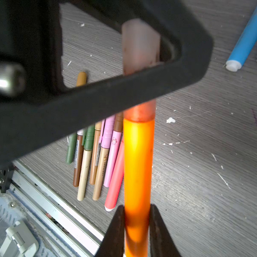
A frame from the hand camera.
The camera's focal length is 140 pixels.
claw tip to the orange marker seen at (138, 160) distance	4.0 cm.
